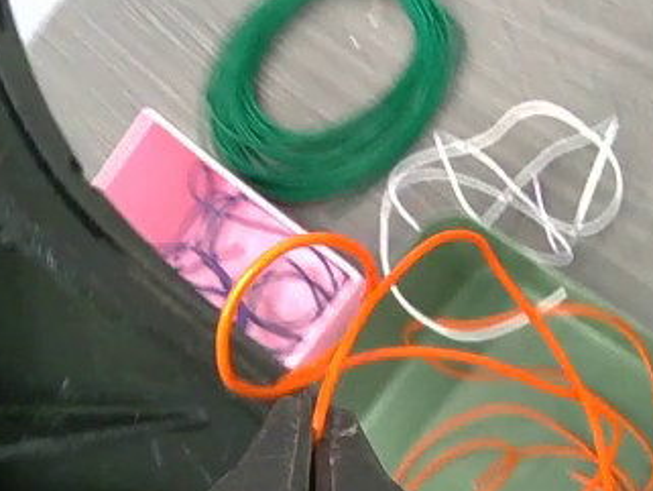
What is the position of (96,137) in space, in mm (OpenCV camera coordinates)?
(-143, -66, 506)

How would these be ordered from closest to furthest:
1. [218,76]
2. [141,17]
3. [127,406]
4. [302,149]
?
[127,406], [302,149], [218,76], [141,17]

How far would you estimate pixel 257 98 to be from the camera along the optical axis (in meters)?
0.451

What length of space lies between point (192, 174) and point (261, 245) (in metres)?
0.051

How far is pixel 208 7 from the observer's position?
19.55 inches

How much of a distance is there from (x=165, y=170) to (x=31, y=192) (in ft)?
0.901

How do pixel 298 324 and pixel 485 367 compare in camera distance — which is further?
pixel 298 324

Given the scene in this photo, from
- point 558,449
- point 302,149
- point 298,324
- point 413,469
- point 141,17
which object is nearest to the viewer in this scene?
point 558,449

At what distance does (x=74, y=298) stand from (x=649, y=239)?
254mm

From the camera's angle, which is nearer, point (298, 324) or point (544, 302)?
point (544, 302)

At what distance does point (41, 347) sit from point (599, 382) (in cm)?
23.4

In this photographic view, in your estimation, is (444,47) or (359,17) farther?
(359,17)

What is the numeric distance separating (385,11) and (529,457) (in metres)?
0.242

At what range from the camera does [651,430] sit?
0.962 feet

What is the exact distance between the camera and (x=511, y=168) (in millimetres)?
363

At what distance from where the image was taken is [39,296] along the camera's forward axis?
13.7 cm

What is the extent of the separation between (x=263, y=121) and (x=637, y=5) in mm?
190

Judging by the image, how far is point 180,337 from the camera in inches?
5.59

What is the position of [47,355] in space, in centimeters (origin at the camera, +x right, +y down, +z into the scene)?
(-5.0, 2.0, 14.1)

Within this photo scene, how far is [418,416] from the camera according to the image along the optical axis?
0.340 meters

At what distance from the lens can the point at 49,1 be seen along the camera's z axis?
58.2 cm

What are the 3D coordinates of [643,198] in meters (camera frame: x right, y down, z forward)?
(0.130, -0.019, 0.329)

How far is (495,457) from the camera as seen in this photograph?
31.8cm
